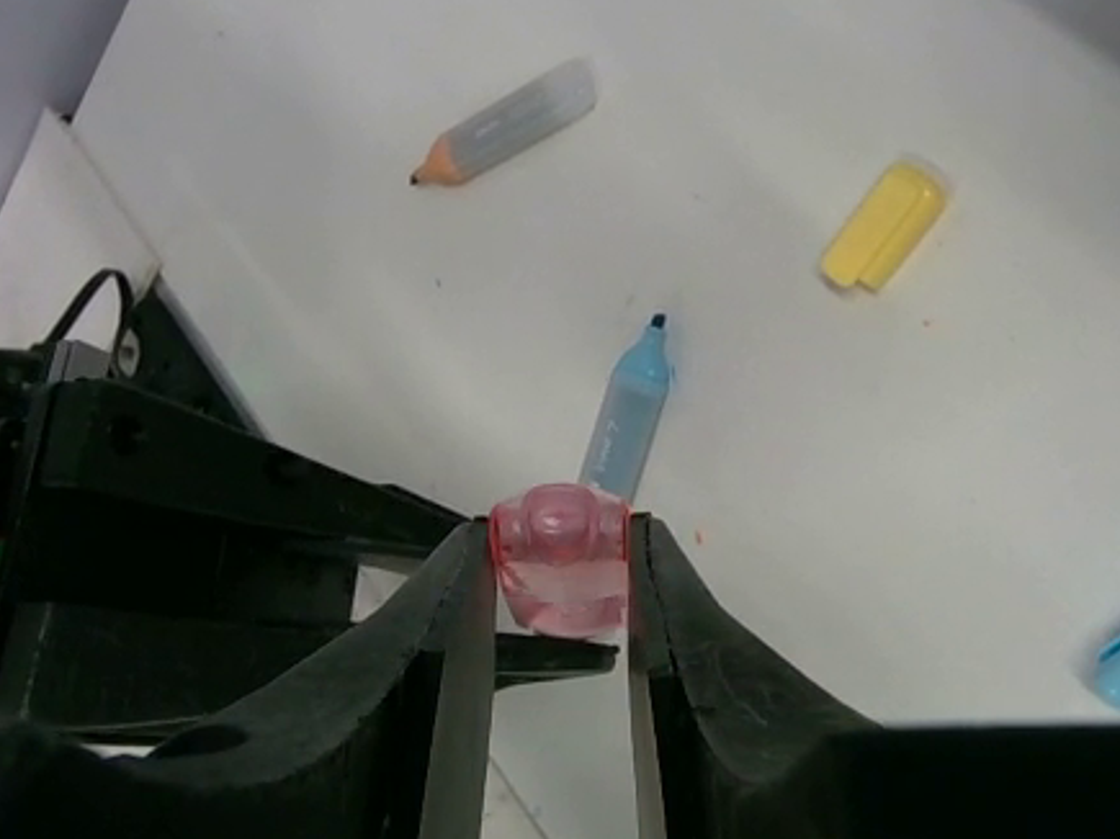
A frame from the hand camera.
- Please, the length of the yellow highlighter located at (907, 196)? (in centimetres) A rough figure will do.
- 5 centimeters
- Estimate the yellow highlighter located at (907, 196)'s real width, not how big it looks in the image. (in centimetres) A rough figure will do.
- 2 centimeters
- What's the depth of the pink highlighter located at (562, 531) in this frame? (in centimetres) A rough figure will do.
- 14 centimeters
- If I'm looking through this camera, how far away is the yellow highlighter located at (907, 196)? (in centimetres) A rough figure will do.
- 34 centimeters
